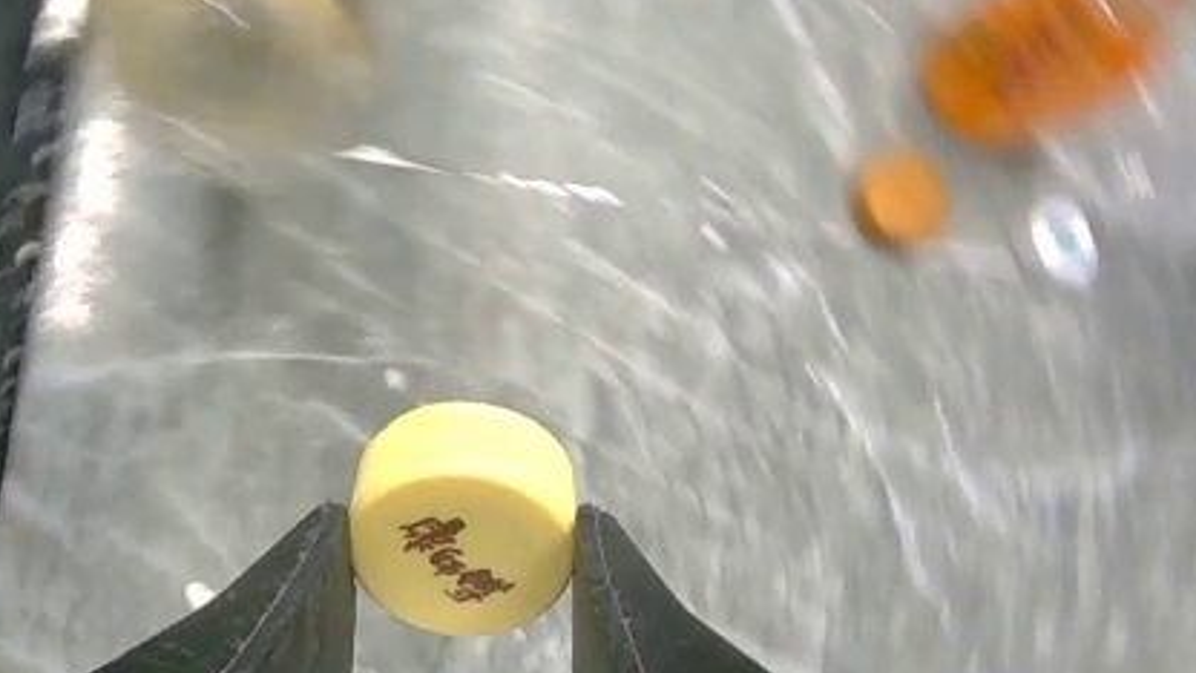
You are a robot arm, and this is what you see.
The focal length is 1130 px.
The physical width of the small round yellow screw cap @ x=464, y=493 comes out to 3 centimeters.
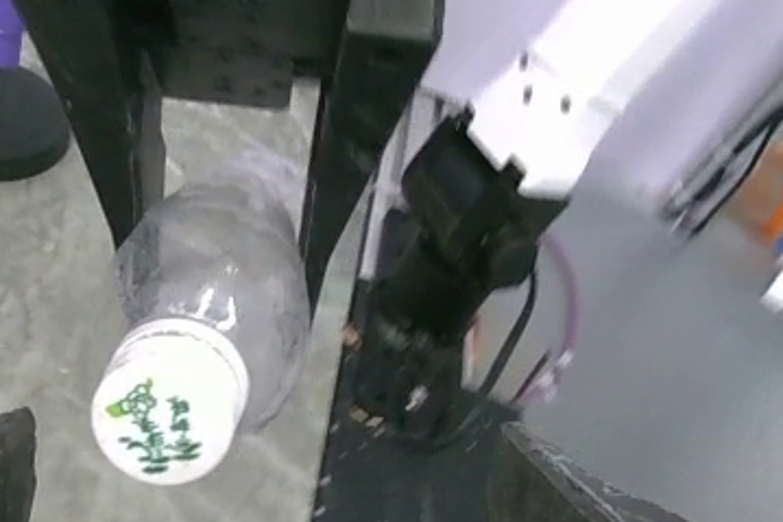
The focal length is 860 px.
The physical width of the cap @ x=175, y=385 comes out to 3 centimeters.
